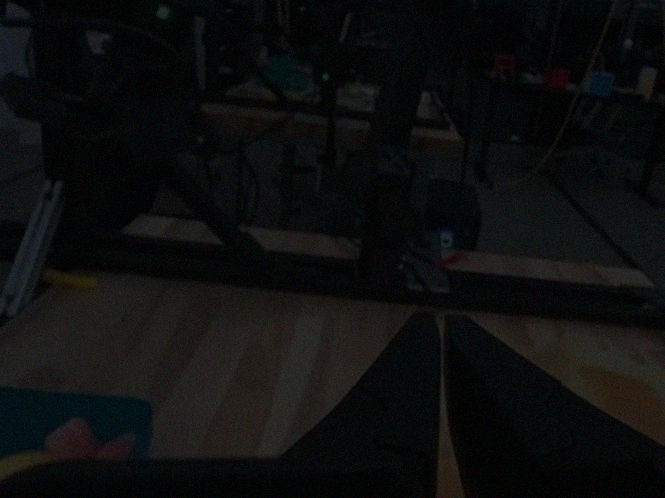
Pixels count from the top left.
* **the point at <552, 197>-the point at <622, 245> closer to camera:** The point at <622, 245>.
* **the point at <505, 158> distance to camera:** 4.60 m.
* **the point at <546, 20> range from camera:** 4.09 m.
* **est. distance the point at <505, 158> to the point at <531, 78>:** 0.94 m.
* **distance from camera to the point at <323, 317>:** 0.64 m.
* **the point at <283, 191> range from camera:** 2.88 m.
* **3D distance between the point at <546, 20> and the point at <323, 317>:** 4.22 m.
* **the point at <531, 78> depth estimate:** 3.76 m.
